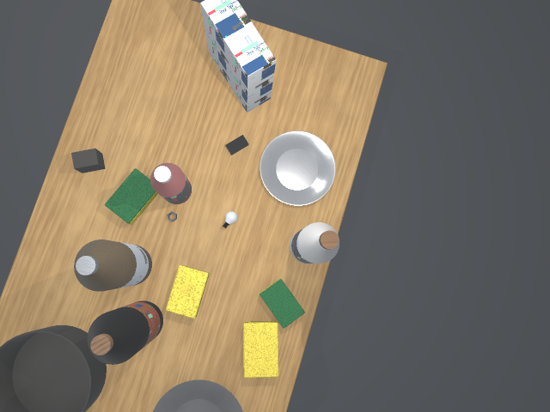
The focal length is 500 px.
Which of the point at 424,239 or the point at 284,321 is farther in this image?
the point at 424,239

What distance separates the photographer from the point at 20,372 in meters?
1.030

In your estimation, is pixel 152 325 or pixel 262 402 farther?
pixel 262 402

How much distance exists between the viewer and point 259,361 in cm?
103.6

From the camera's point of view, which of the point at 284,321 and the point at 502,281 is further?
the point at 502,281

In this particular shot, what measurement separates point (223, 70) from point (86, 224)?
0.451 metres

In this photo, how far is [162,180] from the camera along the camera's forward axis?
35.56 inches

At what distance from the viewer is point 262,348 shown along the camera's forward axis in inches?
40.92

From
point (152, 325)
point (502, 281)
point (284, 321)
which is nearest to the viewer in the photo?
point (152, 325)

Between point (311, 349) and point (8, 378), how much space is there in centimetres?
116.0

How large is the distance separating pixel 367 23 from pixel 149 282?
153.7cm

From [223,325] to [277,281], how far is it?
5.90 inches

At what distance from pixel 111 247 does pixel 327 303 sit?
1.255 meters

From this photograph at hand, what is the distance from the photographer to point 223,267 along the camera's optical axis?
3.555 feet

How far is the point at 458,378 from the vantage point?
1.944m

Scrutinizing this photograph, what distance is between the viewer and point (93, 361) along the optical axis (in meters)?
0.968

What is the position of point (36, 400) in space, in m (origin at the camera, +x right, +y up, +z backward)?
(-0.493, -0.402, -1.025)

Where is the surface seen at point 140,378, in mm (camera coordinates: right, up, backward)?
(-284, -363, -1047)

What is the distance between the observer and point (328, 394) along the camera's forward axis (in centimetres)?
190.8

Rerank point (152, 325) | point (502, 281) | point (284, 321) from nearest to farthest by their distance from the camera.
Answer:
point (152, 325) < point (284, 321) < point (502, 281)

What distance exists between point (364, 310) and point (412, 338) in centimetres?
21.9

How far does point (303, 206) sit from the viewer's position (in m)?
1.110

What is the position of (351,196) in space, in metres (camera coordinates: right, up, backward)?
(0.311, 0.036, -2.003)
